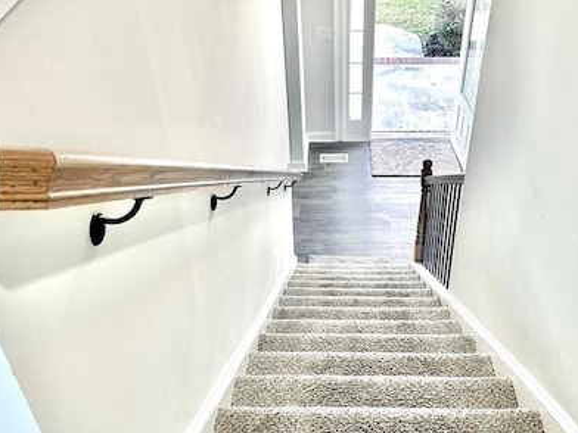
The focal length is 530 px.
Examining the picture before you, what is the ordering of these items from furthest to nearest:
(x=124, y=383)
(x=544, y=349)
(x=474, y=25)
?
(x=474, y=25)
(x=544, y=349)
(x=124, y=383)

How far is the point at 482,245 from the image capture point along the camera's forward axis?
2261mm

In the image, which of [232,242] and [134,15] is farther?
[232,242]

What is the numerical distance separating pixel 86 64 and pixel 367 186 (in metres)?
4.78

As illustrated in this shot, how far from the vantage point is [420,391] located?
5.74 ft

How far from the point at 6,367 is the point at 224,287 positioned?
123 centimetres

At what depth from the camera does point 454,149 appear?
5.95 m

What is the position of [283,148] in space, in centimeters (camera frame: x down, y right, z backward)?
(-52, -3, -401)

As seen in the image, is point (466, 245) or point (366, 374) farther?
point (466, 245)

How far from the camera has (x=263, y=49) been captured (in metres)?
2.87

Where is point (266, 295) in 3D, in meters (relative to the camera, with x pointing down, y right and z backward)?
(0.41, -0.11, -2.84)

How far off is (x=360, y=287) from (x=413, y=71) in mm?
3851

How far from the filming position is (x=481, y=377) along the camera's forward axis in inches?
73.6

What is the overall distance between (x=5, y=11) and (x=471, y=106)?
5304mm

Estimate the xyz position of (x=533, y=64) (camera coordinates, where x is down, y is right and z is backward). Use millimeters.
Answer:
(-475, 761, -1542)

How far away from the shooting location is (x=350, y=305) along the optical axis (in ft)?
10.3

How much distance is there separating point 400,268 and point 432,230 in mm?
410

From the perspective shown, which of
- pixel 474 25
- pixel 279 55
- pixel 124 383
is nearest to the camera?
pixel 124 383

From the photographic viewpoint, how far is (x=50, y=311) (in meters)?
0.77

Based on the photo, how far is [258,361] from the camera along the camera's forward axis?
2101 millimetres

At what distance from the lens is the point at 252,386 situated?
1819 millimetres

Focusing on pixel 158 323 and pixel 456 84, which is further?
pixel 456 84

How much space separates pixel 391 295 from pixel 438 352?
1.14m
